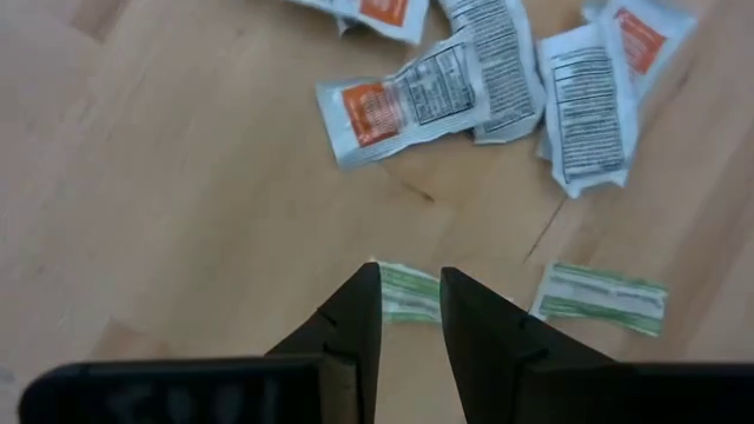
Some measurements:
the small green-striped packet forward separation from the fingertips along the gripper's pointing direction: 3.2 centimeters
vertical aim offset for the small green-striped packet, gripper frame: down: 2.4 centimeters
